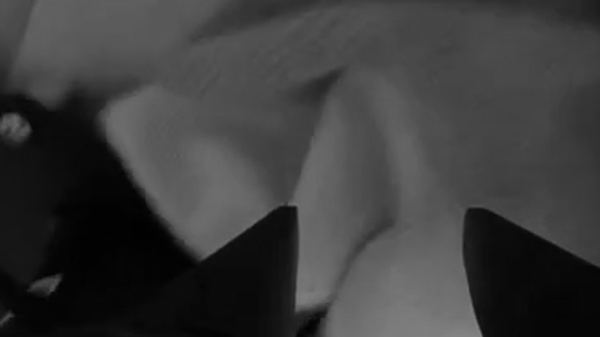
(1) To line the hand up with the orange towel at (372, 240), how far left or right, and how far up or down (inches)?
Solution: 0.1 left; 0.5 down
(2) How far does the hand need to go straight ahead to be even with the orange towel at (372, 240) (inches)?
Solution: 0.8
